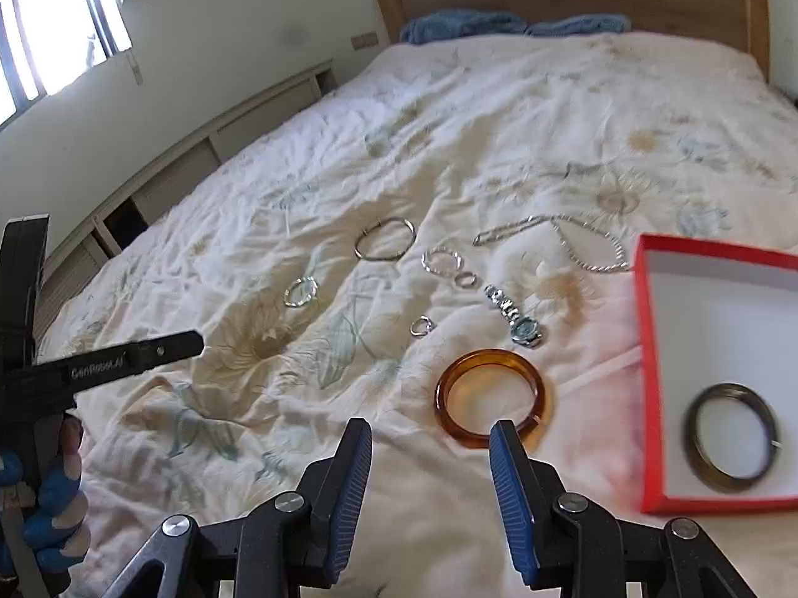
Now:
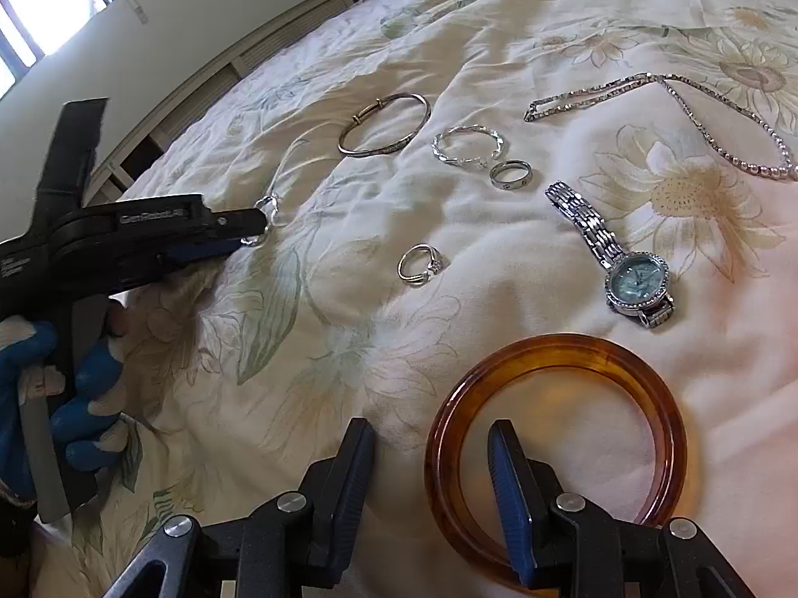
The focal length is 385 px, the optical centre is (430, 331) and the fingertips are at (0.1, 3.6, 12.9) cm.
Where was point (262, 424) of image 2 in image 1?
[343, 405]
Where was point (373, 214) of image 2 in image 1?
[392, 299]
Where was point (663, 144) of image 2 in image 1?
[545, 261]
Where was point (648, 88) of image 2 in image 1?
[543, 225]
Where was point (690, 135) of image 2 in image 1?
[560, 255]
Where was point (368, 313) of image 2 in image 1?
[397, 351]
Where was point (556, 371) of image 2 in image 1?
[488, 366]
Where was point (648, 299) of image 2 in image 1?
[529, 336]
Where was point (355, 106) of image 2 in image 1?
[363, 222]
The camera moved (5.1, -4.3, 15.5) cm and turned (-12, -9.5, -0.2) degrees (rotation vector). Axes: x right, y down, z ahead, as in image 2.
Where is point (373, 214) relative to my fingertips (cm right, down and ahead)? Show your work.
In image 1: (392, 299)
Lens distortion: small
Corrected for the turn = (392, 299) rotated by (12, 9.5, 0.2) degrees = (456, 215)
Parallax in x = 456 - 373 = 83 px
Pixels from centre = 456 - 430 = 26 px
Depth = (focal length × move right - pixels from centre × move ahead) / parallax = (385 × 5.1 - 26 × 15.5) / 83 = (1963.5 - 403) / 83 = 1560.5 / 83 = 18.8 cm
Right of the camera ≈ -2.9 cm
Down from the camera ≈ -6.0 cm
From the fingertips = (right, down, depth) - fingertips = (-2.9, -6.0, 18.8) - (0.1, 3.6, 12.9) = (-3.0, -9.6, 5.9) cm
Would closing now pinch that exact spot? no
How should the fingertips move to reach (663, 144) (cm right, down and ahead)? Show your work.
In image 1: (545, 261)
Lens distortion: too large to triangulate
Estimated depth ≈ 13.6 cm
Right of the camera ≈ 10.6 cm
Down from the camera ≈ -8.5 cm
From the fingertips = (right, down, depth) - fingertips = (10.6, -8.5, 13.6) - (0.1, 3.6, 12.9) = (10.5, -12.1, 0.7) cm
Would closing now pinch that exact spot? no
